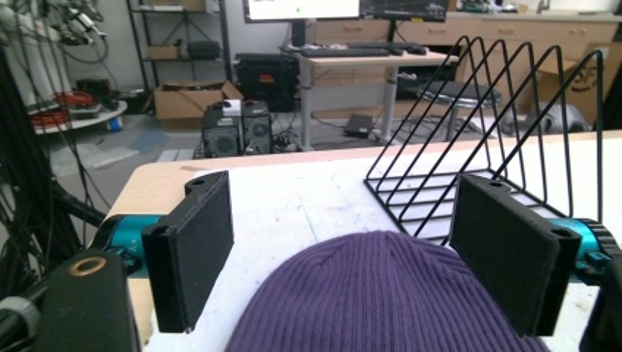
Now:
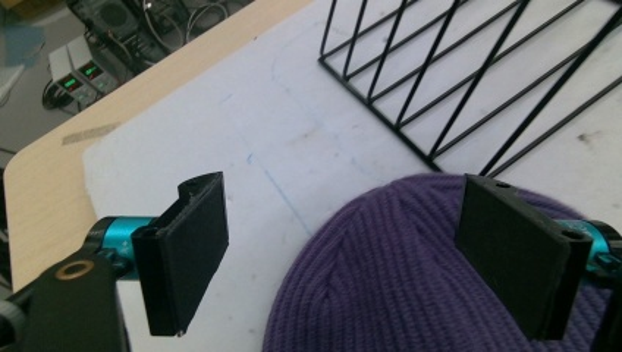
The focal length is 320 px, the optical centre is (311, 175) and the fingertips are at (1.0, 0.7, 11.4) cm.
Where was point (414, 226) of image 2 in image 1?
[390, 251]
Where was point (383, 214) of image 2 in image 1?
[373, 241]
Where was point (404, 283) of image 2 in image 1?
[374, 282]
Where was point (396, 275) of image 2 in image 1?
[370, 275]
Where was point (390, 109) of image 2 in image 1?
[396, 213]
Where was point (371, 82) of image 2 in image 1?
[387, 198]
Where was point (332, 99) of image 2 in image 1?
[364, 198]
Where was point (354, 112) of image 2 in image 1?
[375, 208]
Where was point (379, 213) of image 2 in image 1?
[370, 239]
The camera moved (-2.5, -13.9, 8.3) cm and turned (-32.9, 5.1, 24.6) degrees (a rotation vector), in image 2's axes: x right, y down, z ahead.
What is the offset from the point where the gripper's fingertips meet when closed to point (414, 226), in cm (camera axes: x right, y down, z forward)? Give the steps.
Match in image 1: (390, 251)
Lens distortion: small
With the camera's turn undone = (390, 251) rotated by (32.9, -5.1, -24.6) degrees = (348, 31)
Parallax in y = 31 - 226 = -195 px
Pixels from centre = 31 - 175 = -144 px
Depth = (focal length * move down - pixels from centre * move ahead) / parallax = (320 * (-13.9) - (-144) * 8.3) / (-195) = (-4448 - (-1195.2)) / (-195) = -3252.8 / (-195) = 16.7 cm
Right of the camera = (x - centre x) * depth / focal length = (414 - 311) * 16.7 / 320 = 5.4 cm
Down from the camera = (y - centre y) * depth / focal length = (226 - 175) * 16.7 / 320 = 2.7 cm
Offset = (right, down, depth) - fingertips = (5.4, 2.7, 16.7) - (1.0, 0.7, 11.4) = (4.4, 2.0, 5.3) cm
Between the fingers? no
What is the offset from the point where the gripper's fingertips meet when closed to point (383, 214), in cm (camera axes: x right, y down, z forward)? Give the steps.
Match in image 1: (373, 241)
Lens distortion: small
With the camera's turn undone = (373, 241) rotated by (32.9, -5.1, -24.6) degrees = (329, 28)
Parallax in y = 28 - 214 = -186 px
Pixels from centre = 28 - 175 = -147 px
Depth = (focal length * move down - pixels from centre * move ahead) / parallax = (320 * (-13.9) - (-147) * 8.3) / (-186) = (-4448 - (-1220.1)) / (-186) = -3227.9 / (-186) = 17.4 cm
Right of the camera = (x - centre x) * depth / focal length = (383 - 311) * 17.4 / 320 = 3.9 cm
Down from the camera = (y - centre y) * depth / focal length = (214 - 175) * 17.4 / 320 = 2.1 cm
Offset = (right, down, depth) - fingertips = (3.9, 2.1, 17.4) - (1.0, 0.7, 11.4) = (2.9, 1.4, 6.0) cm
Between the fingers? no
